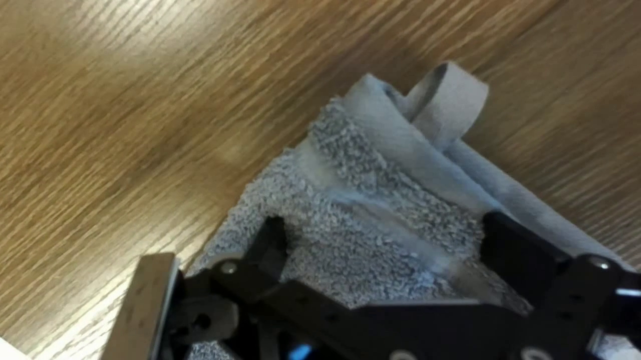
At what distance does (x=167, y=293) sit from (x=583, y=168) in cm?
16.4

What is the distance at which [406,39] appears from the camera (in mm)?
137

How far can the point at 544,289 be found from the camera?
9.2 centimetres

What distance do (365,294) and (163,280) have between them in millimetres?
85

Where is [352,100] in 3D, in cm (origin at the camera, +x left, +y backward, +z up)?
(-1.2, -13.6, 3.0)

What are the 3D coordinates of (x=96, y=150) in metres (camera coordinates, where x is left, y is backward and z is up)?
(0.095, -0.156, 0.013)

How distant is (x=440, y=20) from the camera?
134 millimetres

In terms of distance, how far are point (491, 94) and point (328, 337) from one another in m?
0.115

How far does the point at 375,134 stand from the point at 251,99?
52 millimetres

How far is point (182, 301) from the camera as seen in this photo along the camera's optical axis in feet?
0.307

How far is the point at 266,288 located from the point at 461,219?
0.084 metres

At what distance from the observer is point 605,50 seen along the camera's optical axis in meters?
0.137

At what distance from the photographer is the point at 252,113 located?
0.149m

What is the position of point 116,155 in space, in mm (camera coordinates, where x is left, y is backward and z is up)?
(87, -157, 11)

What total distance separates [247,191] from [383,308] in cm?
8.3

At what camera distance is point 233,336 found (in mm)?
113

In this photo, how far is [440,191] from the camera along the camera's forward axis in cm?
14.1

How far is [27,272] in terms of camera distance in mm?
182
